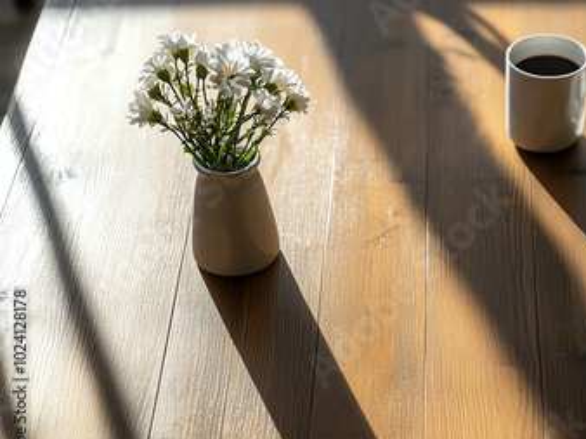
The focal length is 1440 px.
Input: I'm about to grab the beige vase. How wide is it?
Output: About 0.07 meters, judging by the image.
Input: Tell me how far into the scene the white ceramic mug sits, measured from the camera.
Output: Estimated at 1.43 meters.
Input: What depth would a depth sensor at the camera report for the beige vase?
Output: 1.32 meters from the camera.
